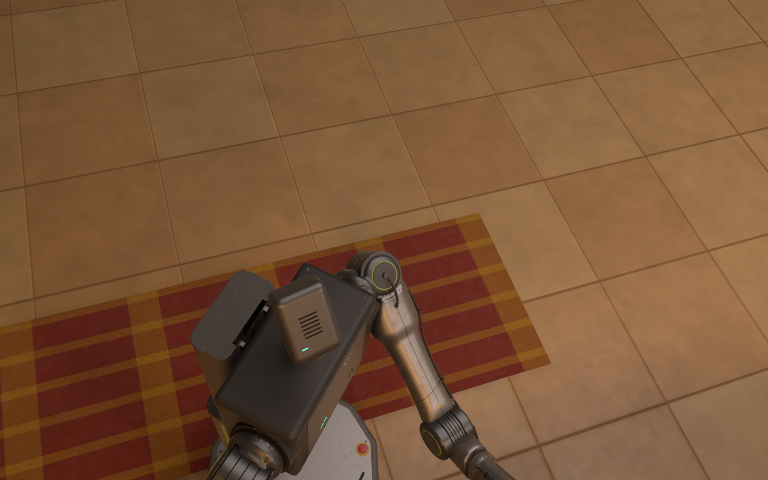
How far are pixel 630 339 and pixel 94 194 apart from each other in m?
2.511

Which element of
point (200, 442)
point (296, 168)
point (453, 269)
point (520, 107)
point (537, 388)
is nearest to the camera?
point (200, 442)

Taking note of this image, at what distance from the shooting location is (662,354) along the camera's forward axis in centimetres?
295.2

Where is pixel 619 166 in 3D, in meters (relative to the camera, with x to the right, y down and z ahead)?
(1.215, -0.379, 3.499)

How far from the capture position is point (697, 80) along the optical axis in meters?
3.891

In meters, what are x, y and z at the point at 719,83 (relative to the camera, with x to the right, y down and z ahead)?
(1.927, -0.899, 3.894)

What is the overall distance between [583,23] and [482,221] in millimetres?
1643

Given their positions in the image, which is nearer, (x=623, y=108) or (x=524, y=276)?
(x=524, y=276)

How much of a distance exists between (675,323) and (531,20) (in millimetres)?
2006

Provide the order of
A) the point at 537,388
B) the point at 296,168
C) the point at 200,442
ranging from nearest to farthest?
1. the point at 200,442
2. the point at 537,388
3. the point at 296,168

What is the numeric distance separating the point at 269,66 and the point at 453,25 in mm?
1113

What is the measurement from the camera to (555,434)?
272.3 cm

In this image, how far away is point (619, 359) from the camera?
2921mm

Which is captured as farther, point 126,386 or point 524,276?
point 524,276

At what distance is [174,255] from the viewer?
300.3 cm

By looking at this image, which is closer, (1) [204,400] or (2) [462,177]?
(1) [204,400]

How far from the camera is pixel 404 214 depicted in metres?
3.225

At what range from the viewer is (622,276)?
3.146 metres

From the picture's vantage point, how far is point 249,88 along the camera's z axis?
11.695ft

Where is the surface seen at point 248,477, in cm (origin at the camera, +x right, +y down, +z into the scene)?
(-25.6, 44.9, 128.1)

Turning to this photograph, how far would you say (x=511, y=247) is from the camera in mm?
3178

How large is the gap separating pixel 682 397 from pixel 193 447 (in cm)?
200.2

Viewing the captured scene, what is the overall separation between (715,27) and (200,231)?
3.311m
